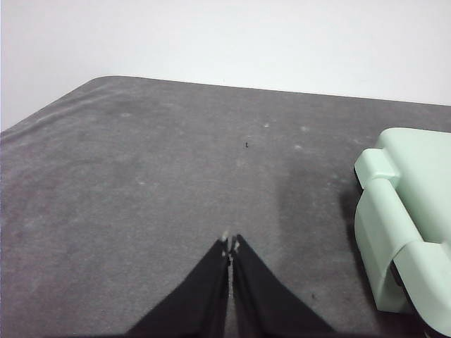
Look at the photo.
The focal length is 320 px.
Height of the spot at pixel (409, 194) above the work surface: 7.6 centimeters
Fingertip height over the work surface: 12.5 centimeters
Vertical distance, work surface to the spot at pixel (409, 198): 7.4 centimeters
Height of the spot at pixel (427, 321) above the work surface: 6.3 centimeters
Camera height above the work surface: 21.5 centimeters
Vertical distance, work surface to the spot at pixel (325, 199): 0.0 centimeters
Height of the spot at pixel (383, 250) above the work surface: 5.2 centimeters
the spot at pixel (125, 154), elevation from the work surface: 0.0 centimeters
